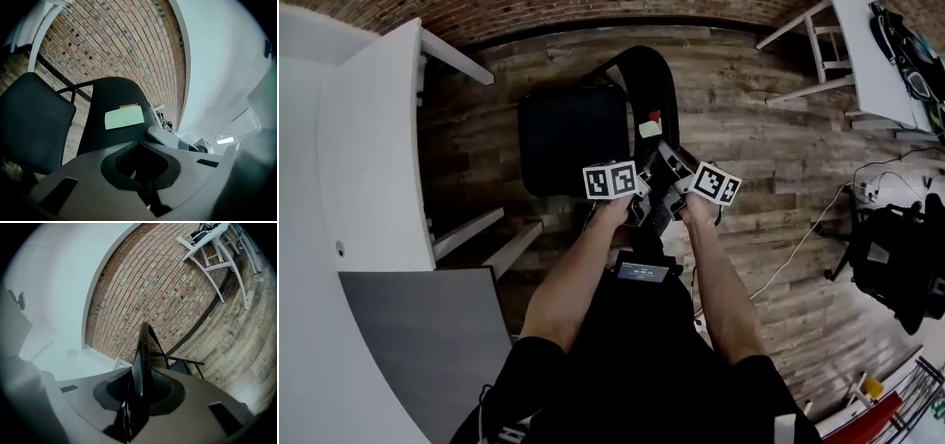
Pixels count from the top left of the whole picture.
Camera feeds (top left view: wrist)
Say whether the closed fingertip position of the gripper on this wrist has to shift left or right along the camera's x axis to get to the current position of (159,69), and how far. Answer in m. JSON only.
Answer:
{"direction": "right", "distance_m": 0.253}

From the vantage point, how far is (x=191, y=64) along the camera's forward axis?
1.797ft

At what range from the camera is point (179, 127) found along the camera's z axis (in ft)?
8.20

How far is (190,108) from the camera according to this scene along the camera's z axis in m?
1.37

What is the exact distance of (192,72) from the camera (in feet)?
2.07

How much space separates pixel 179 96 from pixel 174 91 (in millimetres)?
247

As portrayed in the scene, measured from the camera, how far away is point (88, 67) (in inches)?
20.03

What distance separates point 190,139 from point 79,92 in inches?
206.13

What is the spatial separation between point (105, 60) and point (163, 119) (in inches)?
53.06

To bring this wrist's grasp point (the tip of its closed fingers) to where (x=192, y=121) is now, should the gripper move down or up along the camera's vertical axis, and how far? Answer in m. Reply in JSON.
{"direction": "down", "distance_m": 0.464}

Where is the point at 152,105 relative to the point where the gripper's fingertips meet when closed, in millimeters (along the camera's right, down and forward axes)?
(264, -136, 1089)

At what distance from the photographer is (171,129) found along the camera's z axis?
119.3 cm

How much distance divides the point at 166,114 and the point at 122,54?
61.28 inches

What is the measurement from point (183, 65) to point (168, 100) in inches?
26.78

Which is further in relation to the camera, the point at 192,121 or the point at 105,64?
the point at 192,121

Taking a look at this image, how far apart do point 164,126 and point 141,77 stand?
92.1cm

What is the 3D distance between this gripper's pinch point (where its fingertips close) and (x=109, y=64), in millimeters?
736

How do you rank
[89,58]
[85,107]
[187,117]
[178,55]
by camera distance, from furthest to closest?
1. [187,117]
2. [85,107]
3. [178,55]
4. [89,58]

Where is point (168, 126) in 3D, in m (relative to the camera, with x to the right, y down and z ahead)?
(0.580, 0.327, 1.151)

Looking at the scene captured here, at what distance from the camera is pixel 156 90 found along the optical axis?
946mm

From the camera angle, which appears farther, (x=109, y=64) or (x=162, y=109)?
(x=162, y=109)

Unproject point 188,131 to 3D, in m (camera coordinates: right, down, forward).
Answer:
(3.153, 1.392, 3.333)

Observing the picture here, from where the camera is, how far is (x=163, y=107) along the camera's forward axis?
1207 mm

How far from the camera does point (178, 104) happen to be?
138.6cm

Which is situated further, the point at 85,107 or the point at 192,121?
the point at 192,121

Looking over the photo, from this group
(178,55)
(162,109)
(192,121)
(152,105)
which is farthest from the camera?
(192,121)

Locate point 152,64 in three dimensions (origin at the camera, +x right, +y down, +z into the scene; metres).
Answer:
(0.169, -0.509, 0.641)
